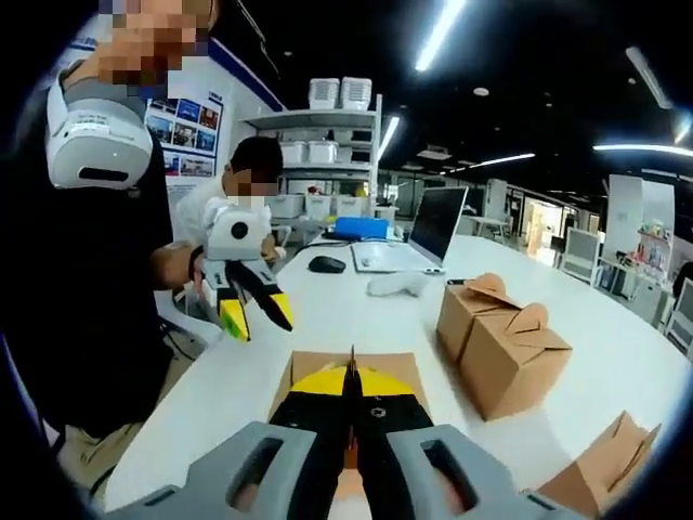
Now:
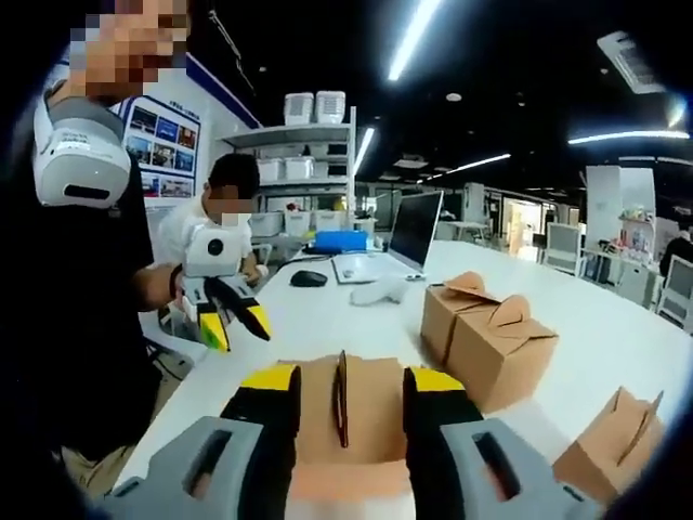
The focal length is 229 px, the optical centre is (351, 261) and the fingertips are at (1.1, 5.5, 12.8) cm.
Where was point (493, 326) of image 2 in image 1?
[510, 332]
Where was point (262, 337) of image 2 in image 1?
[284, 327]
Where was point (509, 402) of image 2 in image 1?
[517, 410]
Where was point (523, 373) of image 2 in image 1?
[535, 383]
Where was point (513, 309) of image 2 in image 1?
[532, 317]
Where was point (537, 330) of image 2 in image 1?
[553, 342]
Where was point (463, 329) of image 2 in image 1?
[481, 332]
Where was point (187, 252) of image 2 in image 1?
[209, 235]
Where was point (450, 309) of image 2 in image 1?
[469, 310]
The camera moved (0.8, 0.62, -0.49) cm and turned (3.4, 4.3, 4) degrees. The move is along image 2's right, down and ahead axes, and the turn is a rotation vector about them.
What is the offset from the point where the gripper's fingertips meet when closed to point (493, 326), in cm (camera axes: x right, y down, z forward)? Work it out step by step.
Same point in image 1: (510, 332)
Lens distortion: too large to triangulate
Estimated depth ≈ 20.2 cm
Right of the camera ≈ 15.0 cm
Down from the camera ≈ 6.9 cm
Offset = (right, down, depth) − fingertips = (15.0, 6.9, 20.2) − (1.1, 5.5, 12.8) = (13.9, 1.4, 7.4) cm
If I closed now, would that point be between the fingertips? no
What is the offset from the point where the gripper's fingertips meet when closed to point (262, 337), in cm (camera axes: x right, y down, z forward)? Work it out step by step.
Same point in image 1: (284, 327)
Lens distortion: too large to triangulate
Estimated depth ≈ 22.1 cm
Right of the camera ≈ -9.5 cm
Down from the camera ≈ 8.1 cm
Offset = (right, down, depth) − fingertips = (-9.5, 8.1, 22.1) − (1.1, 5.5, 12.8) = (-10.6, 2.6, 9.3) cm
If I closed now, would that point be between the fingertips? no
